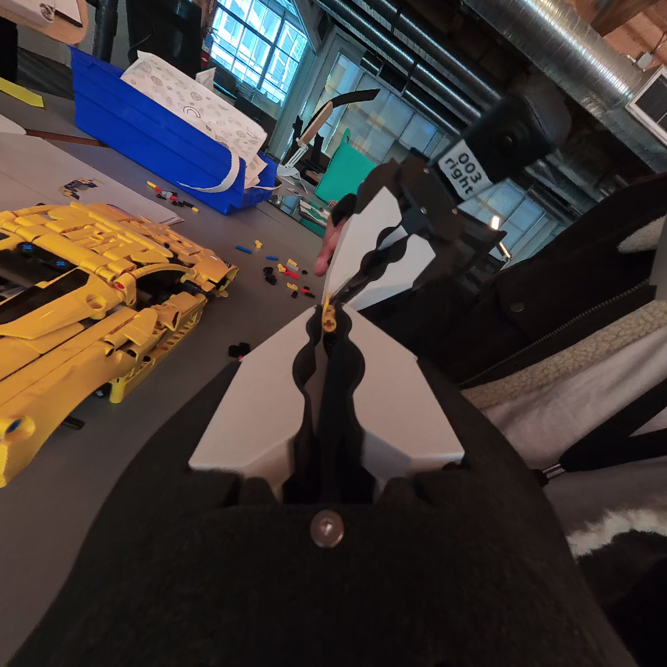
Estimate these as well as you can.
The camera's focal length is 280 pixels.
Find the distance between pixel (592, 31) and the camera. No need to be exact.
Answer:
About 2.5 meters.
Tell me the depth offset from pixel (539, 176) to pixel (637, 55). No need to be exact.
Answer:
I'd say -2.1 meters.
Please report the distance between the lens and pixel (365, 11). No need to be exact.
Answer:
4.3 meters.
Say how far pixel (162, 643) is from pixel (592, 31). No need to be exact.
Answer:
I get 4.3 meters.
